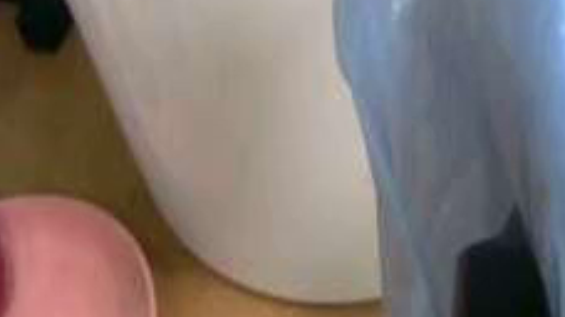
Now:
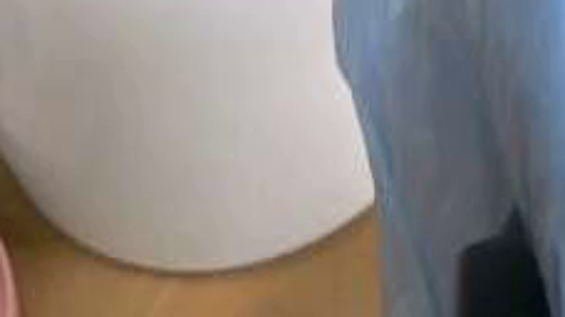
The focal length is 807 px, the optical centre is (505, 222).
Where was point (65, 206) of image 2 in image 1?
[203, 232]
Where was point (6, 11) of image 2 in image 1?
[181, 58]
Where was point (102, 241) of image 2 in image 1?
[233, 267]
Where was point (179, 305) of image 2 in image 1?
out of view
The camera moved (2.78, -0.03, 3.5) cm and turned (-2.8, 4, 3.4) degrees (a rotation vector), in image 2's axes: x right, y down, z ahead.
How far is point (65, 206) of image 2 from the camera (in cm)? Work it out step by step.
Same point in image 1: (203, 232)
Lens distortion: small
Corrected for the turn = (203, 232) rotated by (2.8, -4, -3.4) degrees = (137, 212)
Parallax in x = 137 − 65 = 72 px
Pixels from centre = 137 − 505 = -368 px
Depth = (focal length × move right − pixels from centre × move ahead) / parallax = (807 × 2.78 − (-368) × 3.5) / 72 = (2243.46 − (-1288)) / 72 = 3531.46 / 72 = 49.0 cm
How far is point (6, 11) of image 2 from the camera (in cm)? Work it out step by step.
Same point in image 1: (181, 58)
Lens distortion: small, but non-square pixels can throw off triangulation
Depth ≈ 37.2 cm
